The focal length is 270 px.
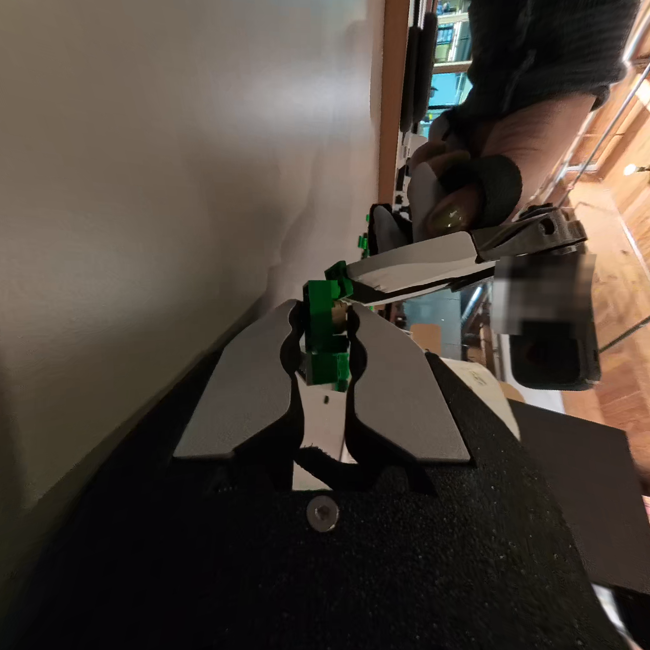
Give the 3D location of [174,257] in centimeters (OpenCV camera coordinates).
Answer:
(-4.2, -1.9, 7.6)

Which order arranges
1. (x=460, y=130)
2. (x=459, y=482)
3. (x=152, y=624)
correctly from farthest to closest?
(x=460, y=130) > (x=459, y=482) > (x=152, y=624)

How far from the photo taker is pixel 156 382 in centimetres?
7.5

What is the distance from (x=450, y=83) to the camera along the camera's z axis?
4.957m

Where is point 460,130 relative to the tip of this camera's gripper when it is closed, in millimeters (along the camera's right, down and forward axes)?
(83, -111, 25)

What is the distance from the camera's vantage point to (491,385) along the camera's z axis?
604 millimetres

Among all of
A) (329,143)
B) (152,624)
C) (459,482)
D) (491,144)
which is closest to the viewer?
(152,624)

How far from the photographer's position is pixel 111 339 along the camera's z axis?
6.2 cm

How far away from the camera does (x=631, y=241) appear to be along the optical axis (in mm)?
3324

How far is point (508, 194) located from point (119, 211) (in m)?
0.145

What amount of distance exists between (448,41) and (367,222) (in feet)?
22.253

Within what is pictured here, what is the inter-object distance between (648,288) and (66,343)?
183.40 inches

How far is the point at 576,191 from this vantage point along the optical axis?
12.937 ft

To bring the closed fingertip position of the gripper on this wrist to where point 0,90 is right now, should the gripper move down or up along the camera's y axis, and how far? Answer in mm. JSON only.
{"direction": "up", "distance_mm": 25}

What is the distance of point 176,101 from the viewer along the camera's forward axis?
7.0 centimetres

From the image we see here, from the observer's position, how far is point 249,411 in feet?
0.238

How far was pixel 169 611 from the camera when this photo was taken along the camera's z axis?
39 millimetres

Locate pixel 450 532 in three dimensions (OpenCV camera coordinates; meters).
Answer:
(0.022, 0.036, 0.047)

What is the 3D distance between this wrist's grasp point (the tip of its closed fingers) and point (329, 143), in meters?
0.135

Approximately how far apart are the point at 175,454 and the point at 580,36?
230 millimetres

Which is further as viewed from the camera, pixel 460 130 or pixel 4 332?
pixel 460 130

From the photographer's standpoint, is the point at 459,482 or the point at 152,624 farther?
the point at 459,482

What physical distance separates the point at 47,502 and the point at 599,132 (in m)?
5.944

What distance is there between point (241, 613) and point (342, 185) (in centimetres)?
28.0

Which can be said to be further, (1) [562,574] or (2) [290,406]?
(2) [290,406]

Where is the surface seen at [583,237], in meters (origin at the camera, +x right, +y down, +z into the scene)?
(0.133, -0.045, 0.140)

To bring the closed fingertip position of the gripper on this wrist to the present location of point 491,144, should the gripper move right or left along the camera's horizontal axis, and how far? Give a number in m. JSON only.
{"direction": "right", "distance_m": 0.088}
